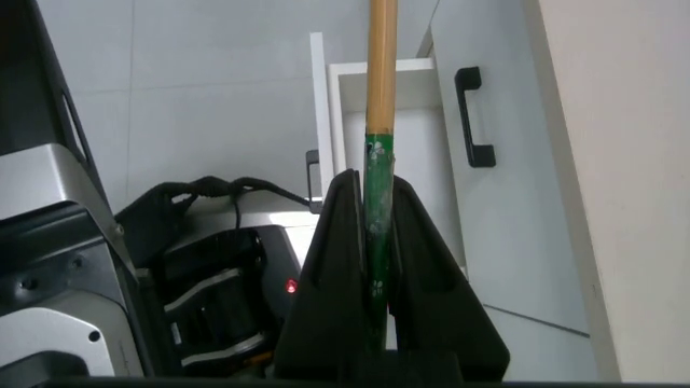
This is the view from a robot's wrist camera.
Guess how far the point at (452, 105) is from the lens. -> ~0.45m
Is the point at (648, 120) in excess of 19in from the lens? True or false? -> false
